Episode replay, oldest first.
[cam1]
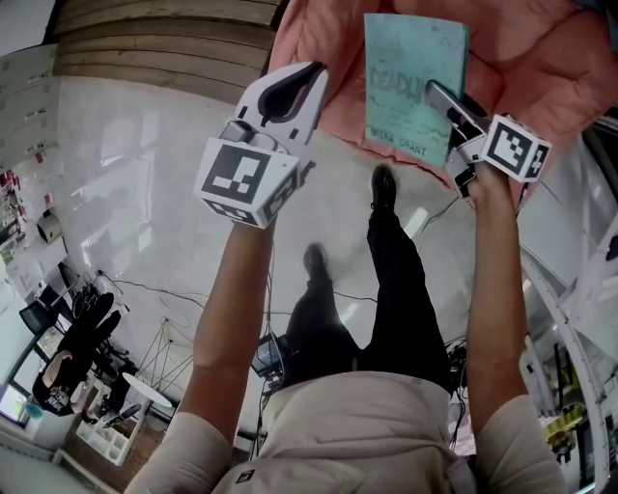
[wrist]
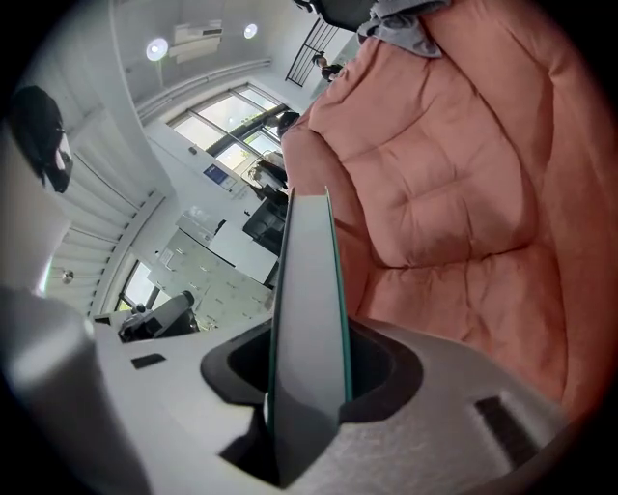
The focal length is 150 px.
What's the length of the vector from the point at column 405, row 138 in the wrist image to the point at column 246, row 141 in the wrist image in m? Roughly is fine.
4.06 meters
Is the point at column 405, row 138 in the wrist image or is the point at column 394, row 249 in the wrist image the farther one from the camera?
the point at column 394, row 249 in the wrist image
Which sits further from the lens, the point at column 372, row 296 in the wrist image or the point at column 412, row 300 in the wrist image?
the point at column 372, row 296 in the wrist image
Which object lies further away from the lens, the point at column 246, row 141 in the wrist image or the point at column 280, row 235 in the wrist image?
the point at column 246, row 141 in the wrist image
